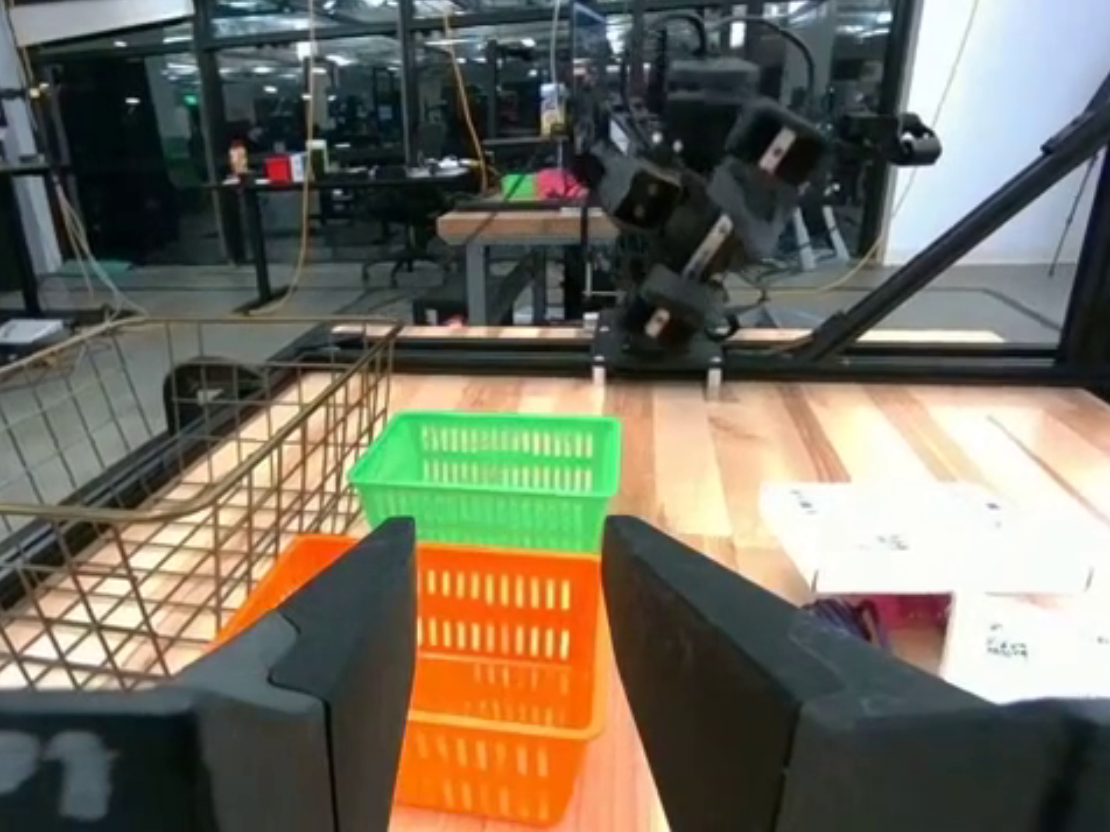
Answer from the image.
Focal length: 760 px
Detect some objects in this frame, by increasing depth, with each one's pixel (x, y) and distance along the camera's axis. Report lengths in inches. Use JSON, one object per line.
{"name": "orange plastic basket", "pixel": [509, 688], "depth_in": 13.6}
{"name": "white cardboard box", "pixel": [896, 537], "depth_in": 13.9}
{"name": "green plastic basket", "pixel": [488, 478], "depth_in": 19.7}
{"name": "wooden workbench", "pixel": [474, 231], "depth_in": 81.5}

